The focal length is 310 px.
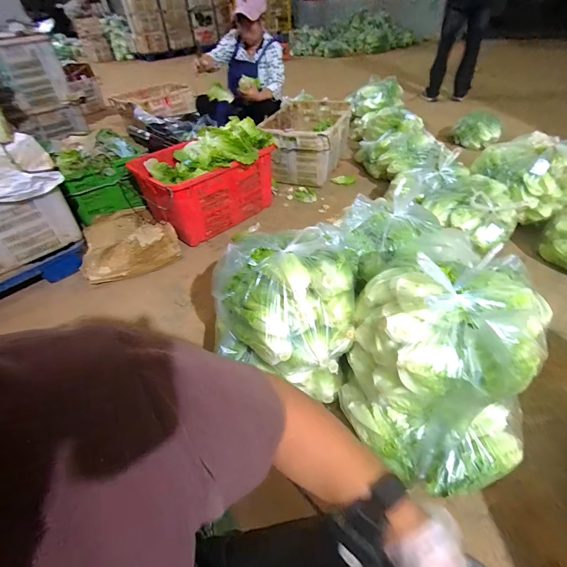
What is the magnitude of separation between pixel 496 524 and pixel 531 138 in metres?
1.533

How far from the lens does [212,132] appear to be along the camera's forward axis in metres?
1.603

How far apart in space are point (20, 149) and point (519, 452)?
2024 millimetres

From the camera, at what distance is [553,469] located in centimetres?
78.4

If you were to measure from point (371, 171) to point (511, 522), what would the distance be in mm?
1829

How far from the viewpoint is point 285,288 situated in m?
0.778

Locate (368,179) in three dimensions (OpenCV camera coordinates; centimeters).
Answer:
(55.7, -68.0, 202.9)

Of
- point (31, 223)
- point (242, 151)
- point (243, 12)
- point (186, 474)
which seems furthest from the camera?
point (243, 12)

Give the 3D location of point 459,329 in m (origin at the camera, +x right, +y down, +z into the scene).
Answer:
(0.376, 0.098, 0.664)

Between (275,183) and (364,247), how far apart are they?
1370 mm

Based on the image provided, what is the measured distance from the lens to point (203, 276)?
1445mm

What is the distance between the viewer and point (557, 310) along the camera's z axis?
3.758ft

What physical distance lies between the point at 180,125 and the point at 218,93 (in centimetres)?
66.4

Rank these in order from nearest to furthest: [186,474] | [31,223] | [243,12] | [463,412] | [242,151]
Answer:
[186,474] < [463,412] < [31,223] < [242,151] < [243,12]

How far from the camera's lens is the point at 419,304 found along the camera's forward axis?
2.215ft

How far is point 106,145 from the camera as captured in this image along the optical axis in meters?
1.681

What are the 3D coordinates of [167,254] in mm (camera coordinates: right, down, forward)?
(-577, -143, 1542)

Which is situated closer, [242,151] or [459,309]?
[459,309]

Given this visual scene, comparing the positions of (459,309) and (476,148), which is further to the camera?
(476,148)

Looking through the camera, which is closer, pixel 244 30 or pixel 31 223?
pixel 31 223

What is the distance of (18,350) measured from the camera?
0.512 ft

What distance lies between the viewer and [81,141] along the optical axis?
166.7 centimetres

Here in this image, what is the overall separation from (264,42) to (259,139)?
33.32 inches
